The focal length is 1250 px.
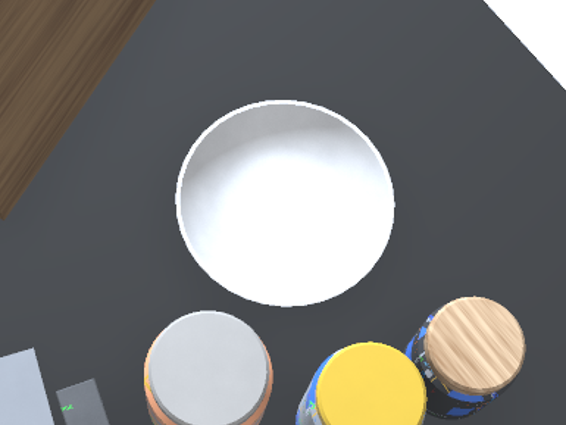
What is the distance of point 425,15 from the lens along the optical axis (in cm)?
96.3

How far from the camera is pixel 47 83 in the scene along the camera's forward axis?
2.679 feet

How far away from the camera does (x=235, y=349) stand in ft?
2.534

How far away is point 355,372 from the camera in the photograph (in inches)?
29.49

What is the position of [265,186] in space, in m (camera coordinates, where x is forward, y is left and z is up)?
(0.905, 0.013, 0.019)

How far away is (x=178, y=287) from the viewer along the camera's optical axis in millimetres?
880

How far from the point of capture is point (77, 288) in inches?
34.41

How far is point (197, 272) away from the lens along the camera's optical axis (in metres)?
0.885

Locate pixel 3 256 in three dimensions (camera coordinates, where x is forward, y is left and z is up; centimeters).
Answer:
(87.7, 19.9, -3.2)

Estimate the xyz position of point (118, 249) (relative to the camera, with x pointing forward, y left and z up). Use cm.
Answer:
(88.6, 11.7, -2.6)

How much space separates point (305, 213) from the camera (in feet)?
2.955

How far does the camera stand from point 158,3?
0.950 meters
